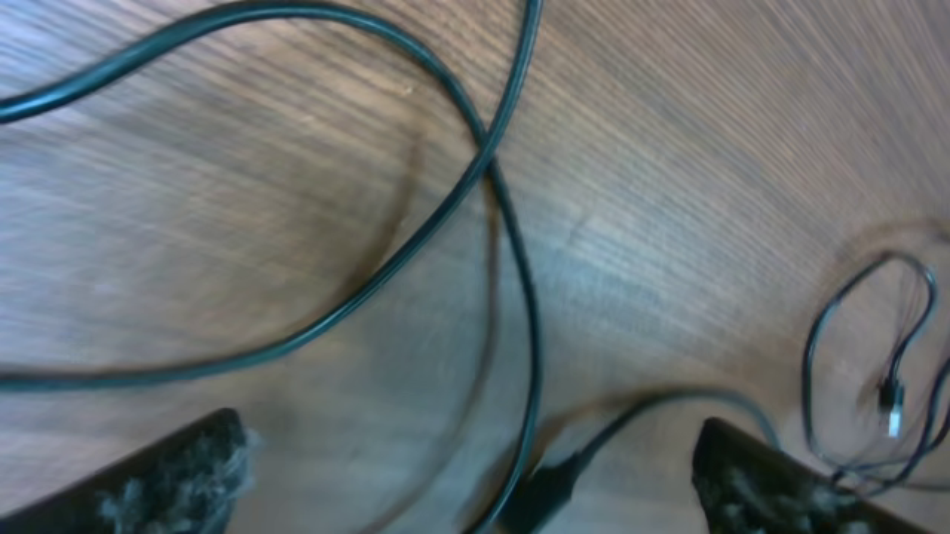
| required lateral move for the small plug at 542,491 | Right. |
| remaining end effector advance to the small plug at 542,491 | 5 centimeters. |
| Wrist image vertical direction from the tool axis for the small plug at 542,491 | Down. |
